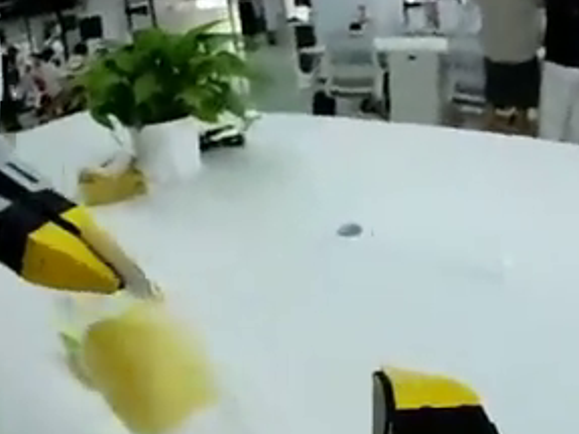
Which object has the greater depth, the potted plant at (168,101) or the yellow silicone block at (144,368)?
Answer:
The potted plant
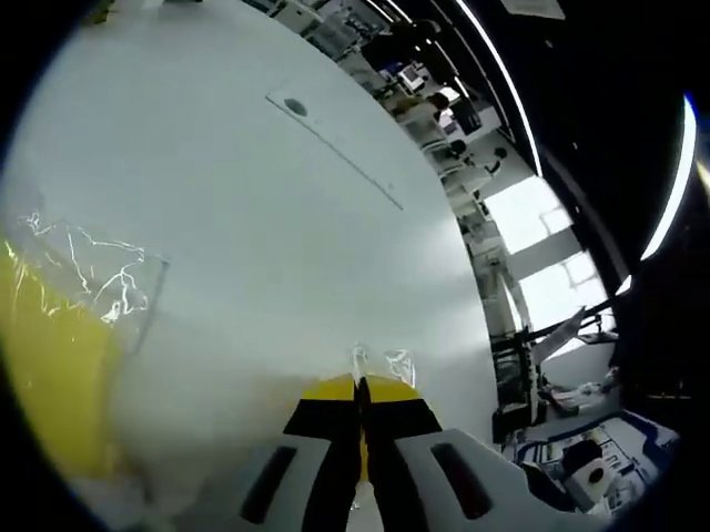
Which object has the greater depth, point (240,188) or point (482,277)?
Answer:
Point (482,277)
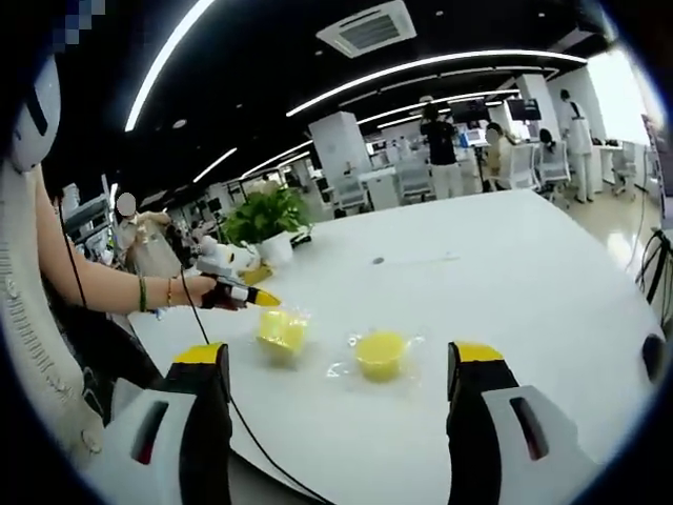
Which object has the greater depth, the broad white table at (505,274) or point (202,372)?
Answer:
The broad white table at (505,274)
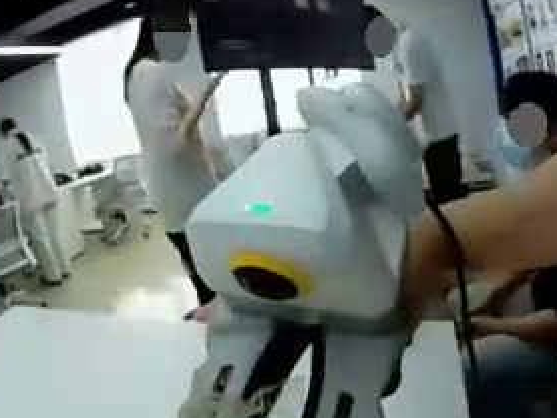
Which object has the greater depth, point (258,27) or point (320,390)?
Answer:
Point (258,27)
